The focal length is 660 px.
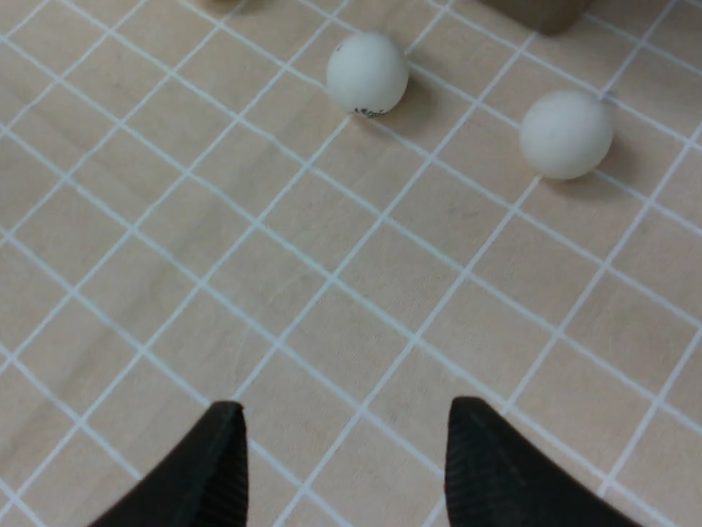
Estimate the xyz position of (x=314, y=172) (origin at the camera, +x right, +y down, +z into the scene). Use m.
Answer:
(-0.018, -0.046, 0.331)

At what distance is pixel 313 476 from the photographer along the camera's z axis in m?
0.275

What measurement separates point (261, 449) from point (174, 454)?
19.4 cm

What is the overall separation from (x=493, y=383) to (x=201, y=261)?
0.145 metres

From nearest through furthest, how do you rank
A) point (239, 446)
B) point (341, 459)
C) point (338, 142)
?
point (239, 446), point (341, 459), point (338, 142)

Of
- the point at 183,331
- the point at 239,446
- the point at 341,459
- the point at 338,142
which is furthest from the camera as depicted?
the point at 338,142

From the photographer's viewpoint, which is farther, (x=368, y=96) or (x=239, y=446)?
(x=368, y=96)

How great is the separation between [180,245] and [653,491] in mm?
231

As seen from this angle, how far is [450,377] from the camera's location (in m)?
0.290

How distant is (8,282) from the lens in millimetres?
314

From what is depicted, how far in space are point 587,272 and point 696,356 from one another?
56mm

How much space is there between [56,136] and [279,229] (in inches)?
5.20

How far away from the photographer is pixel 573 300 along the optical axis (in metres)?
0.302

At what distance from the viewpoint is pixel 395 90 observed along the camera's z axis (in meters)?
0.318

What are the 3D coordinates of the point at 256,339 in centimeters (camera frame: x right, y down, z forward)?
(-4.3, 3.4, 29.9)

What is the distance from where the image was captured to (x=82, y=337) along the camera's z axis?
0.302 meters

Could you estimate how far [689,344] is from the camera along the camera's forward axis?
293mm

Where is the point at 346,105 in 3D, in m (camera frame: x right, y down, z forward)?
(-0.002, -0.077, 0.323)

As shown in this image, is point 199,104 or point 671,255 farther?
point 199,104

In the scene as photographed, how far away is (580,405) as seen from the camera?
0.284 m

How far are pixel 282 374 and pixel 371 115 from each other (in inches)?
5.19

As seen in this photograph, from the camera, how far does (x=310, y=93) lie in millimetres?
350
